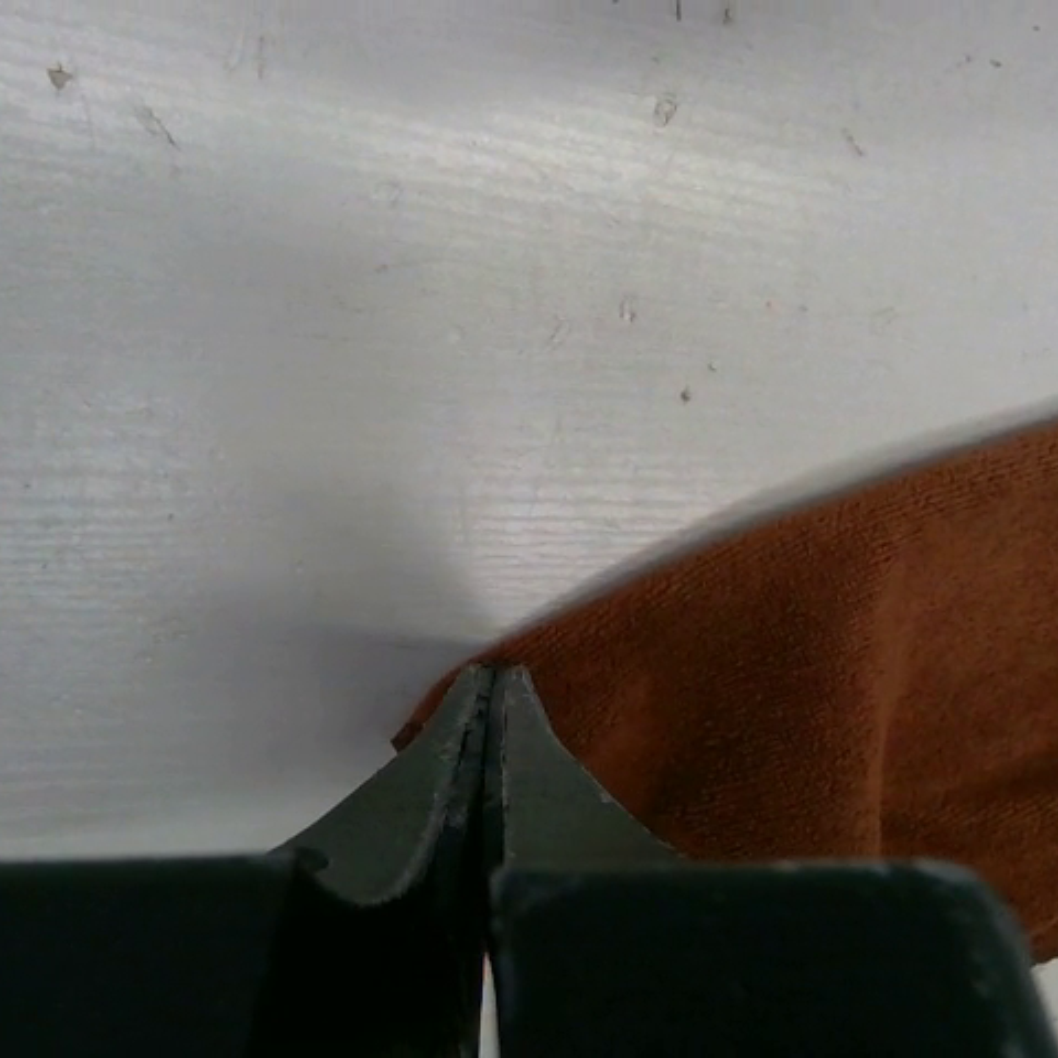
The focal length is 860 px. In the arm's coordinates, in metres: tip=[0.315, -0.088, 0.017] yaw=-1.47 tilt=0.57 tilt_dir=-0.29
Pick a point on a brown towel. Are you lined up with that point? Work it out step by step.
Brown towel: pixel (968, 660)
Going straight down, the gripper lands at: (490, 659)
Error right in the picture ≈ 0.101 m
Error up in the picture ≈ -0.010 m
Picture right, in the arm's axes = (cos(yaw), sin(yaw)) = (cos(-1.47), sin(-1.47)) = (0.101, -0.995)
Picture up, in the arm's axes = (-sin(yaw), cos(yaw)) = (0.995, 0.101)
Move = error right × picture right + error up × picture up = 0.101 × (0.101, -0.995) + (-0.010) × (0.995, 0.101) = (0.000, -0.102) m
Goal = tip + move = (0.315, -0.088) + (0.000, -0.102) = (0.315, -0.190) m
Length of the move = √(0.000² + (-0.102)²) = 0.102 m
Lined up (within 0.02 m)? 0.102 ≥ 0.02, so no
